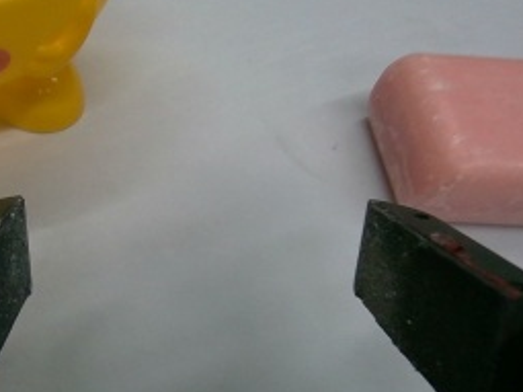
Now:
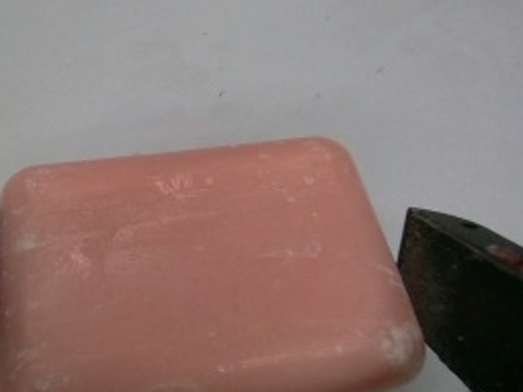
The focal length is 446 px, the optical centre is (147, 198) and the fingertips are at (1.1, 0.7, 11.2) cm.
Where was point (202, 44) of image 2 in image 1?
[447, 23]
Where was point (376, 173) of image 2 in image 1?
out of view
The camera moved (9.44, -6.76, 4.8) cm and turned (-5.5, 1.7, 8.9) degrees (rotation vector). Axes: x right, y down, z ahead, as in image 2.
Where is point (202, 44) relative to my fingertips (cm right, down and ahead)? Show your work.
Same point in image 1: (447, 23)
Lens distortion: small
Corrected for the turn = (447, 23) rotated by (5.5, -1.7, -8.9) degrees = (407, -70)
Shift in x = 407 - 202 = 205 px
Pixels from centre = 407 - 147 = 260 px
Depth = (focal length · move right - pixels from centre · move ahead) / shift = (446 · 9.44 - 260 · 4.8) / 205 = (4210.24 - 1248) / 205 = 2962.24 / 205 = 14.4 cm
Right of the camera = (x - centre x) · depth / focal length = (202 - 147) · 14.4 / 446 = 1.8 cm
Down from the camera = (y - centre y) · depth / focal length = (44 - 198) · 14.4 / 446 = -5.0 cm
From the fingertips = (right, down, depth) - fingertips = (1.8, -5.0, 14.4) - (1.1, 0.7, 11.2) = (0.7, -5.7, 3.2) cm
Is that point where the fingertips would close? no
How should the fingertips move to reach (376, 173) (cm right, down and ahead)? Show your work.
Same point in image 1: out of view, so can't triangulate
Estimated depth ≈ 12.4 cm
Right of the camera = (x - centre x) · depth / focal length = (376 - 147) · 12.4 / 446 = 6.4 cm
Down from the camera = (y - centre y) · depth / focal length = (173 - 198) · 12.4 / 446 = -0.7 cm
From the fingertips = (right, down, depth) - fingertips = (6.4, -0.7, 12.4) - (1.1, 0.7, 11.2) = (5.3, -1.4, 1.2) cm
Is that point where the fingertips would close? no
